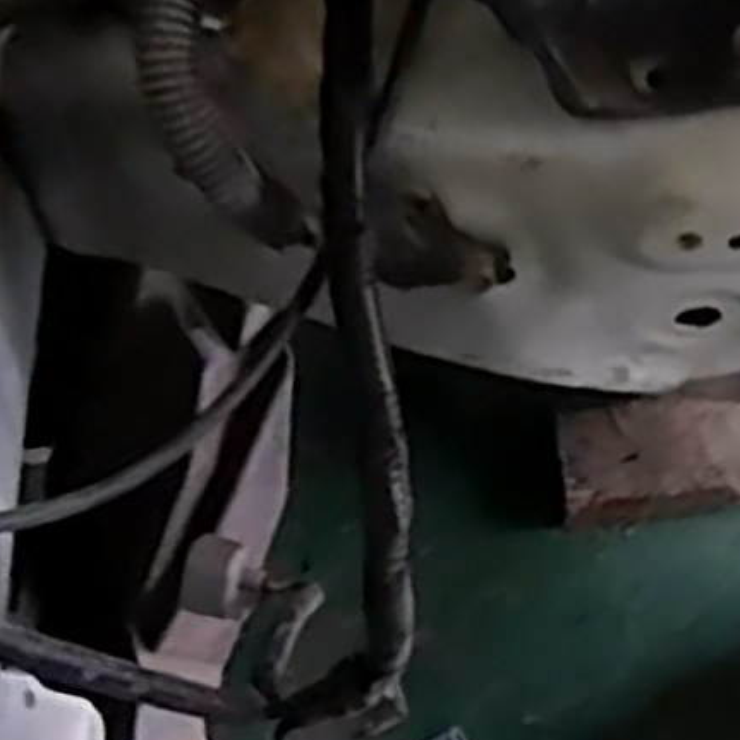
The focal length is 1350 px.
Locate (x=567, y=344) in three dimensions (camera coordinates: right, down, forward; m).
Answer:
(0.055, -0.007, 0.375)

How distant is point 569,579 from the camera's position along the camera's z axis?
86.1cm

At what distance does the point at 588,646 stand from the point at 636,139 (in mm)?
584

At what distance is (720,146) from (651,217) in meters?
0.022

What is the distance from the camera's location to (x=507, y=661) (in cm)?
82.8

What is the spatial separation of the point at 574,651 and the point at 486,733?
8.3 cm

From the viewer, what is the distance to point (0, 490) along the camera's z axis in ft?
1.170

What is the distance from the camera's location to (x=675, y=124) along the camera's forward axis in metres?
0.306

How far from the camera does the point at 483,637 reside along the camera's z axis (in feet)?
2.734

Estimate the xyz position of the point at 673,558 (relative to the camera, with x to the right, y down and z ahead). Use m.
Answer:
(0.200, 0.123, 0.867)

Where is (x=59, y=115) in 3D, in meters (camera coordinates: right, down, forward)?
(-0.078, -0.063, 0.364)

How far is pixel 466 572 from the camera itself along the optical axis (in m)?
0.854

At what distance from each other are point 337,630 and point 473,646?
8.6 cm

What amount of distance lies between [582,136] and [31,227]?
16.9 centimetres

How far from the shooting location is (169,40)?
0.306 meters

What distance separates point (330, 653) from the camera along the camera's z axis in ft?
2.716

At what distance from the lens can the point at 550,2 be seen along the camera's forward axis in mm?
224
